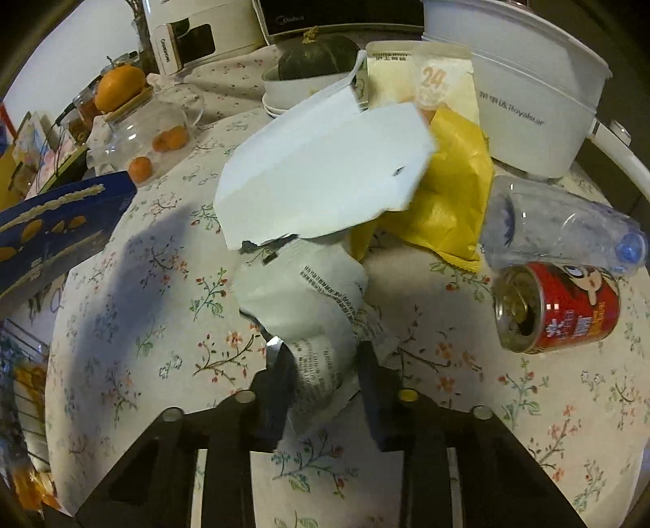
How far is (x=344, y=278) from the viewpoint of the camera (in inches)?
4.55

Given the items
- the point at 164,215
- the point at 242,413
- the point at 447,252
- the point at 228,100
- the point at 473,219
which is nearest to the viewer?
the point at 242,413

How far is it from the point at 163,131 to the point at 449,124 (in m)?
0.367

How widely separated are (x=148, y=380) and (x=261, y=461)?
0.332ft

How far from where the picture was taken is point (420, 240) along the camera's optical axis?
0.151 meters

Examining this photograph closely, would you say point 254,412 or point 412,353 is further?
point 412,353

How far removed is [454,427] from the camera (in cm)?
6.5

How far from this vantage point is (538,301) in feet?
0.290

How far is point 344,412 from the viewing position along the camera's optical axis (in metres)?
0.120

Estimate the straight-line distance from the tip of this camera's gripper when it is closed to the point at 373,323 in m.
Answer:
0.030

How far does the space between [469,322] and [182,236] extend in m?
0.237

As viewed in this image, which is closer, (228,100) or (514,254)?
(514,254)

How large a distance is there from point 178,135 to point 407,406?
430 mm

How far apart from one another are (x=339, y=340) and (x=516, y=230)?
117 mm

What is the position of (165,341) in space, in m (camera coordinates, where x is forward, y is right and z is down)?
(0.152, -0.118, 0.040)

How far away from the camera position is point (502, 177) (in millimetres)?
116

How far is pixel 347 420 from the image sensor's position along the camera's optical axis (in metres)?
0.118

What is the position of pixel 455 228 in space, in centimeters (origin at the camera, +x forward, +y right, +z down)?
(13.5, 7.8, -3.5)

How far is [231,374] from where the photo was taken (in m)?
0.137

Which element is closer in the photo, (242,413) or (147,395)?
(242,413)

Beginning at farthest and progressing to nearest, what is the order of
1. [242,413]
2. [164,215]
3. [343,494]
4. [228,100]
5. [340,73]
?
[228,100] > [164,215] > [340,73] > [343,494] > [242,413]

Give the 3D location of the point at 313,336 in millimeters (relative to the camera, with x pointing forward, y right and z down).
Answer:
(98, -5, 20)

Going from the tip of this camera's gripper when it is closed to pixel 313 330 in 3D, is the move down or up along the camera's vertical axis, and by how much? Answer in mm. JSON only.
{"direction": "up", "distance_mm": 19}

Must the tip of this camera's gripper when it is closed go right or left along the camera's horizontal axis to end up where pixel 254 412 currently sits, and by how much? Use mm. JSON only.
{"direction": "left", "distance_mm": 25}

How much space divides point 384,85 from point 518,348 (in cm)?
21.5

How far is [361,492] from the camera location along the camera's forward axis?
0.097 m

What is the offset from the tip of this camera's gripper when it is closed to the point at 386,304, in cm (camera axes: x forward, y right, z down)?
(1.6, 3.5, -2.5)
